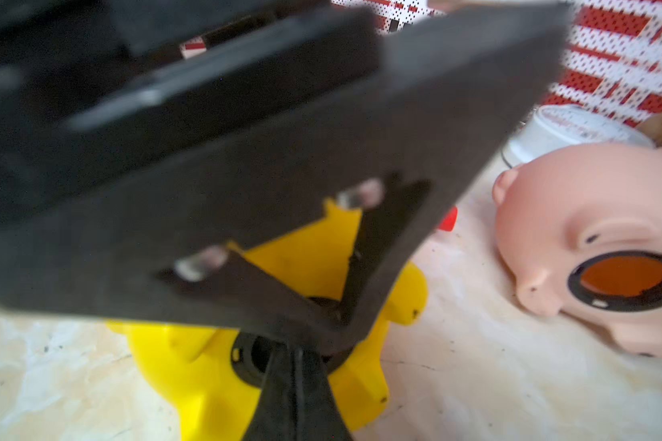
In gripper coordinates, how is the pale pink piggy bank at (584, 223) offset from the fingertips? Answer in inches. right by 5.8, up by 0.6, forward by 2.1
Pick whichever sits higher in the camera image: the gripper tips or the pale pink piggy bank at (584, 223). the pale pink piggy bank at (584, 223)
